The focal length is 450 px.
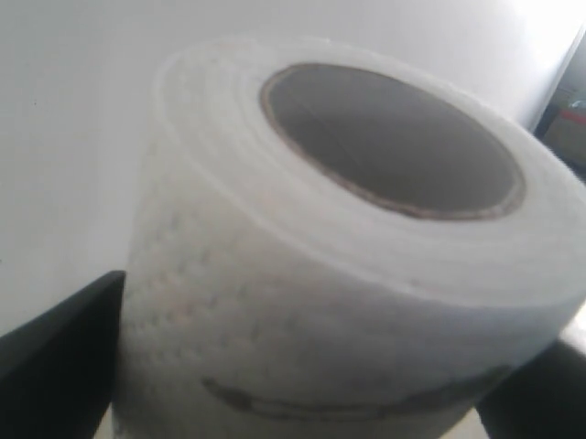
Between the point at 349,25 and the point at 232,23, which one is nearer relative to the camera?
the point at 232,23

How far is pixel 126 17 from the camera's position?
39.3cm

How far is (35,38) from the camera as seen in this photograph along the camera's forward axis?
348mm

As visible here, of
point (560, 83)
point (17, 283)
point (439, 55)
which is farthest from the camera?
point (560, 83)

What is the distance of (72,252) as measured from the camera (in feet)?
1.58

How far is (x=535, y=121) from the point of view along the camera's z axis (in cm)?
232.0

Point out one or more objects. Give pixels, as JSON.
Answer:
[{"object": "paper towel roll", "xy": [311, 283]}]

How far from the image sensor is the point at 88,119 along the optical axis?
0.42 metres

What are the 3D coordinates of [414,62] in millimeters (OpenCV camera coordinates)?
(232, -258, 855)

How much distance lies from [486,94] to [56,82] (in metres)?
1.27

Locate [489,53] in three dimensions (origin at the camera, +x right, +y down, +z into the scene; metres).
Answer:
(0.504, -0.371, 1.158)

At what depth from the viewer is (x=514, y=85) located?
1552mm

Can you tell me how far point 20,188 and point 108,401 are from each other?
375 mm

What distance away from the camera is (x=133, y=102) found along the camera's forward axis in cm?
44.0

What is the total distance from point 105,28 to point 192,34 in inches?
3.56

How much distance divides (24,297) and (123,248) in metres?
0.11

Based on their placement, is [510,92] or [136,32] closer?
[136,32]

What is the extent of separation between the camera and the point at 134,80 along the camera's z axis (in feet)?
1.41
